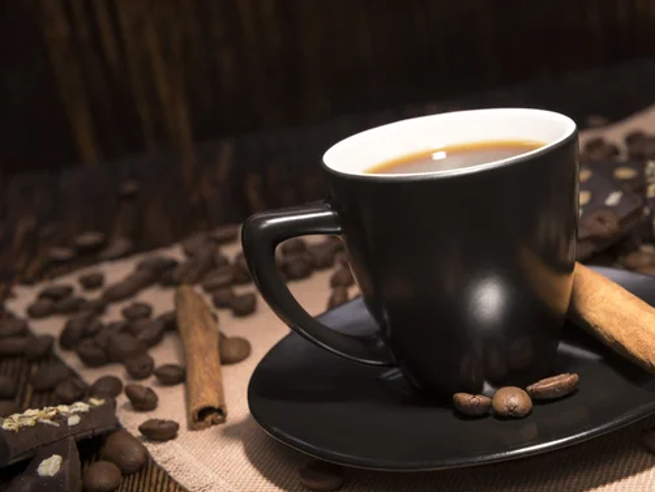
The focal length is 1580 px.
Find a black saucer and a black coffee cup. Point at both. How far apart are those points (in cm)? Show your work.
Black saucer: at (432, 430), depth ≈ 45.0 cm
Black coffee cup: at (442, 249), depth ≈ 44.5 cm
Difference across the image ≈ 5.1 cm
Depth difference = 45.0 − 44.5 = 0.5 cm
Distance = √(difference across the image² + depth difference²) = √(5.1² + 0.5²) = 5.1 cm
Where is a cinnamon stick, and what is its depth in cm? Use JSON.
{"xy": [641, 332], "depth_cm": 45.9}
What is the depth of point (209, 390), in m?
0.529
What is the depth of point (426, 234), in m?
0.443
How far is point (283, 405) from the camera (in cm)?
47.5
